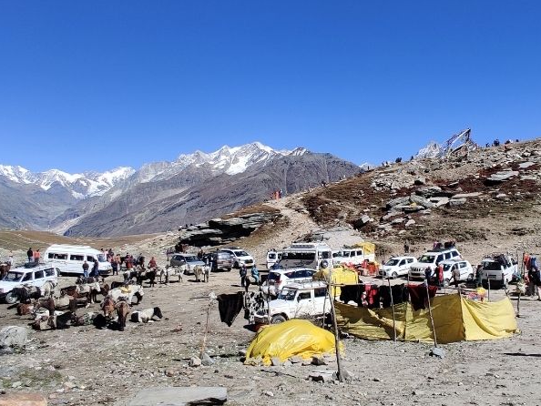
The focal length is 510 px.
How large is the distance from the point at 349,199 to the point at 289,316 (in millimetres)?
41848

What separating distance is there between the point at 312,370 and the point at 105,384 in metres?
4.94

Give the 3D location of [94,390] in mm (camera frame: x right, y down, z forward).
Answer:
(-3988, 4267, 11960)

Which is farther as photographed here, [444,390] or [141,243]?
[141,243]

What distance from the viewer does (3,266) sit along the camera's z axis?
3594cm

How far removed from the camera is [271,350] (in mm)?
13549

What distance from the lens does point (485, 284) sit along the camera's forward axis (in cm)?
2693

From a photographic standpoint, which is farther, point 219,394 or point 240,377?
point 240,377

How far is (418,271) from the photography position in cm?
2991

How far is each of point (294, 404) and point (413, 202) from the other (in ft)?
143

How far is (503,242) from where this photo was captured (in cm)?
3790

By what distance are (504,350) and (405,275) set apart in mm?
16790

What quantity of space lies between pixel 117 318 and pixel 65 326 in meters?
2.34

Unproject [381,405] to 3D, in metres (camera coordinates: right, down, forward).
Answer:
(2.19, 3.97, 9.91)

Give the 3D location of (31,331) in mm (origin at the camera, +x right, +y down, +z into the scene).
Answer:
(-8927, 4832, 19779)

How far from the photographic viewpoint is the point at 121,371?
1344 centimetres

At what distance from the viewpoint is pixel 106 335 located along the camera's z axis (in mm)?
18860

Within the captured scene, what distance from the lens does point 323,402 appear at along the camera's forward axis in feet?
33.6

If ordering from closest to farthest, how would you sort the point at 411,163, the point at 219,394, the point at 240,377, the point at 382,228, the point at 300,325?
the point at 219,394, the point at 240,377, the point at 300,325, the point at 382,228, the point at 411,163

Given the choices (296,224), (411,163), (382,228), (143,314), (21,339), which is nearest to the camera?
(21,339)

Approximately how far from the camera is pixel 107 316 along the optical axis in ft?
67.2

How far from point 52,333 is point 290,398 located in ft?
40.6
